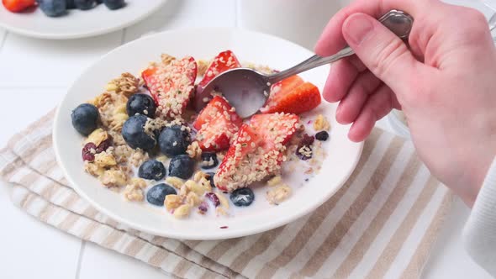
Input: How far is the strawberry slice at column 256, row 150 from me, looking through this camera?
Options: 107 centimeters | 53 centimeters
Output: 53 centimeters
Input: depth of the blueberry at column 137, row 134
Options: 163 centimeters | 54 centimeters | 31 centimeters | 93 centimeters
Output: 54 centimeters
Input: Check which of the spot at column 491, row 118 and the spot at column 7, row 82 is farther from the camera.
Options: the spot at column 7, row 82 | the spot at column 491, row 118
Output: the spot at column 7, row 82
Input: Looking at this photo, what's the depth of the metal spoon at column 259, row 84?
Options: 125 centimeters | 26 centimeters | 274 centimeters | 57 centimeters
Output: 57 centimeters
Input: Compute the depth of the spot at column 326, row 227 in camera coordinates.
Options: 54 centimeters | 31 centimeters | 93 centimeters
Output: 54 centimeters
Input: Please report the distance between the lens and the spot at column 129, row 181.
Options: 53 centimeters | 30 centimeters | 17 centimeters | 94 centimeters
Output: 53 centimeters
